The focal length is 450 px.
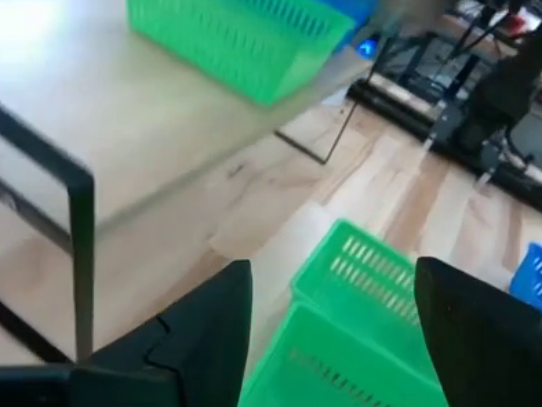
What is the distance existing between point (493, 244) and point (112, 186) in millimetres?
518

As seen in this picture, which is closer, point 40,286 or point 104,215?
point 104,215

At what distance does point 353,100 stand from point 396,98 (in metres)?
0.09

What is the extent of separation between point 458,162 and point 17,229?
630 mm

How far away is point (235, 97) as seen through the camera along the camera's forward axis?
0.31 meters

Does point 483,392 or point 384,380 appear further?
point 384,380

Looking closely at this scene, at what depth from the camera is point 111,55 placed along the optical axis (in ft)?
0.97

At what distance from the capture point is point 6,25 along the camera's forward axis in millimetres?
277

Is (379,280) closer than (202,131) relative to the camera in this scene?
No

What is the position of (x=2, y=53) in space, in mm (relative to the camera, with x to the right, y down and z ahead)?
(-150, -84, 255)

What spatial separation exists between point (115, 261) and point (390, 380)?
228 millimetres

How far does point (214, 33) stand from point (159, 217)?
182 millimetres

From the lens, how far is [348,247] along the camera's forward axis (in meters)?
0.42

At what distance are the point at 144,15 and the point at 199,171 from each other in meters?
0.15

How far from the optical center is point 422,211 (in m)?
0.57

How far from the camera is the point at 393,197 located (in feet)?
1.89

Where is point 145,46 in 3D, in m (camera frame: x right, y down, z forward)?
(-0.089, -0.113, 0.323)

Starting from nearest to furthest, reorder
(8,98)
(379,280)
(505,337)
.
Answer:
(505,337)
(8,98)
(379,280)

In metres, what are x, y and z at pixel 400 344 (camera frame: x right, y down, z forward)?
(0.116, 0.126, 0.394)

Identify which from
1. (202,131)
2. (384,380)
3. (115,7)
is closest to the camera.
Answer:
(202,131)

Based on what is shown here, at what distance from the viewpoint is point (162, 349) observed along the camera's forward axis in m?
0.06

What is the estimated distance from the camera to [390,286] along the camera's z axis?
16.42 inches

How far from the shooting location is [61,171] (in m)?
0.16
